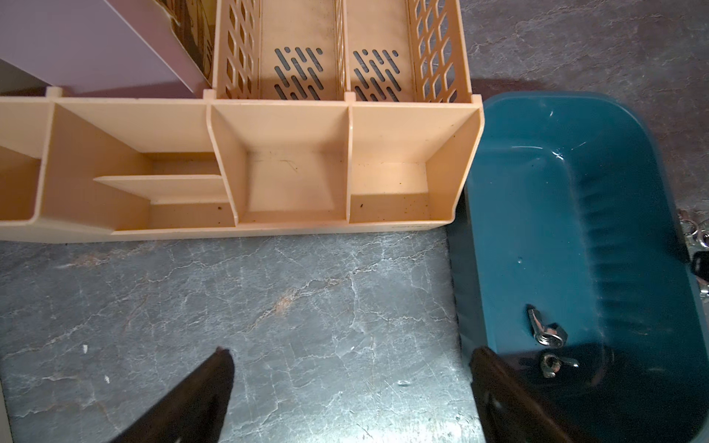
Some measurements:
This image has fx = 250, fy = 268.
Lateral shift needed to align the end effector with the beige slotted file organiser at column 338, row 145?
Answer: It comes to 1.0 centimetres left.
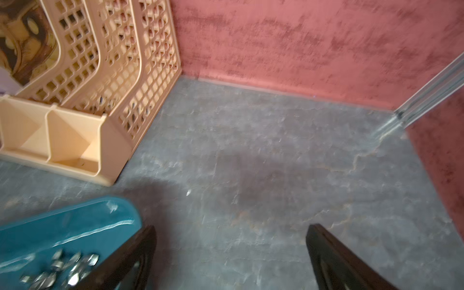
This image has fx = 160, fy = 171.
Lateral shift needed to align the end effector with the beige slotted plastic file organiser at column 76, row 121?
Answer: It comes to 23.5 centimetres left.
